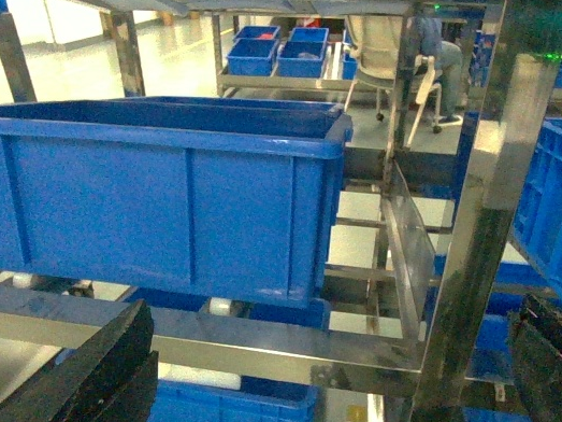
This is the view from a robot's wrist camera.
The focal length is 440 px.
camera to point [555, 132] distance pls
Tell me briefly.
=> Seen from the camera, point [555, 132] lies at a depth of 51.5 centimetres.
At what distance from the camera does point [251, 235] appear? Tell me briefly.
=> From the lens, point [251, 235] is about 42.4 centimetres away.
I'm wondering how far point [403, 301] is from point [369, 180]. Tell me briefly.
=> Going straight from point [369, 180] to point [403, 301] covers 53.0 centimetres.
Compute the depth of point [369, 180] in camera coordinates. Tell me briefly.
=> In camera coordinates, point [369, 180] has a depth of 105.2 centimetres.
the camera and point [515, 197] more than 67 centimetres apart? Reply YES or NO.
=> NO
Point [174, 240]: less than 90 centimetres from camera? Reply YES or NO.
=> YES
